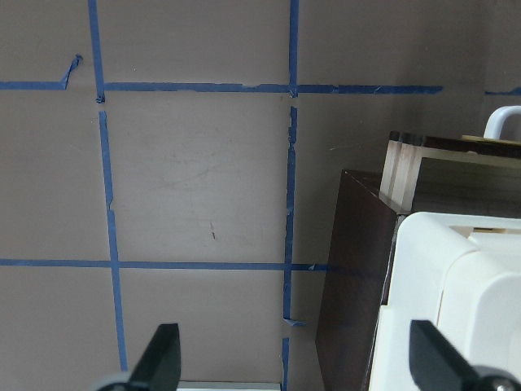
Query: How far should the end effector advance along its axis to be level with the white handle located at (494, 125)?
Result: 11.1 in.
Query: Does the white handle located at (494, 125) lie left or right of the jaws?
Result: Right.
